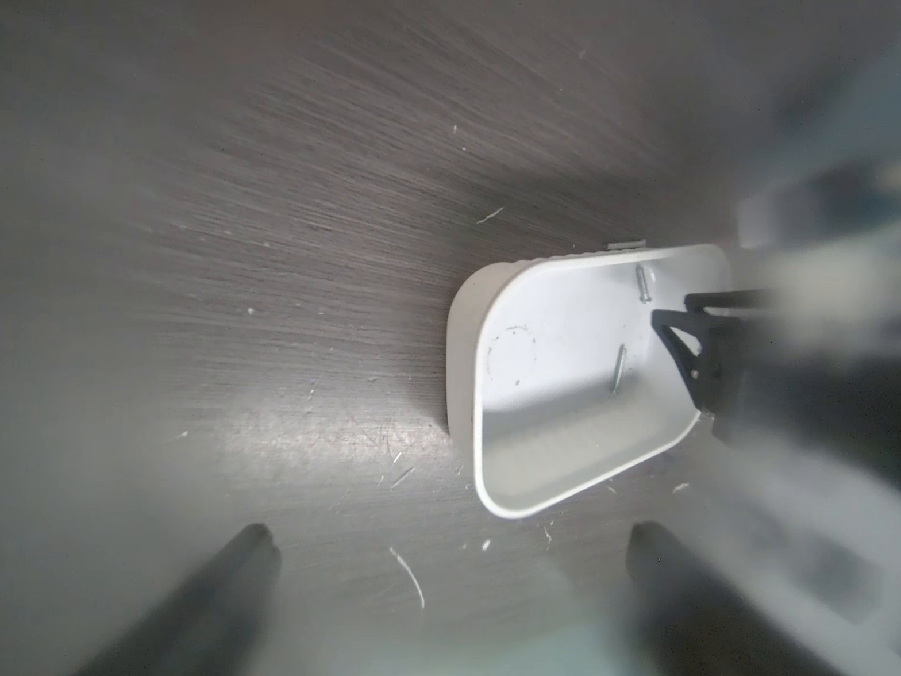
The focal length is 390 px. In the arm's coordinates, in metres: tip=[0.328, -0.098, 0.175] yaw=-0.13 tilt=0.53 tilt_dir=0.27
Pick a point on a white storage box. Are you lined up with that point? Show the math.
White storage box: at (545, 317)
Spot straight below the gripper: (314, 361)
Error right in the picture ≈ 0.176 m
Error up in the picture ≈ 0.007 m
Picture right, in the arm's axes = (cos(yaw), sin(yaw)) = (cos(-0.13), sin(-0.13)) = (0.992, -0.130)
Picture up, in the arm's axes = (-sin(yaw), cos(yaw)) = (0.130, 0.992)
Move = error right × picture right + error up × picture up = 0.176 × (0.992, -0.130) + 0.007 × (0.130, 0.992) = (0.176, -0.016) m
New position = tip + move = (0.328, -0.098) + (0.176, -0.016) = (0.504, -0.114) m
Length of the move = √(0.176² + (-0.016)²) = 0.177 m
Lined up (within 0.02 m)? 0.177 ≥ 0.02, so no
